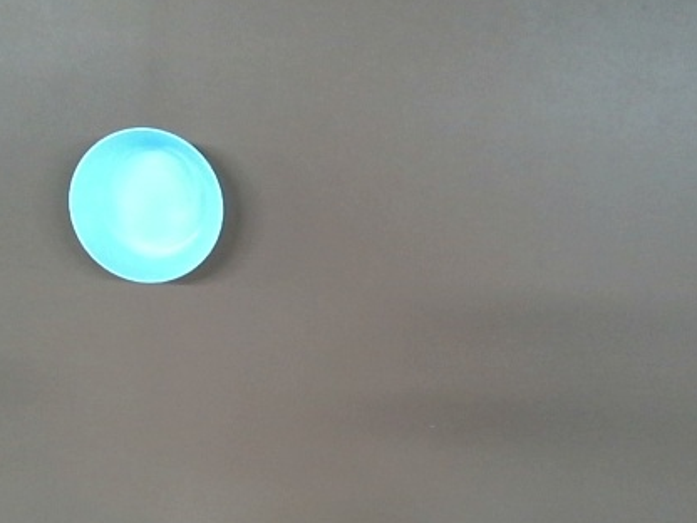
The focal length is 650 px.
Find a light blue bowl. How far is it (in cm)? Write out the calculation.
Location: (146, 196)
Endpoints: (145, 128), (145, 282)
Size in the image = 282 - 128 = 154 px
Physical size: about 12.1 cm
Depth = focal length * physical size / size in the image = 650 * 12.1 / 154 = 51.1 cm
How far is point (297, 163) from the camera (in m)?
0.539
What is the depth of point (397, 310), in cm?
57.9
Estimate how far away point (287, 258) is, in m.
0.564
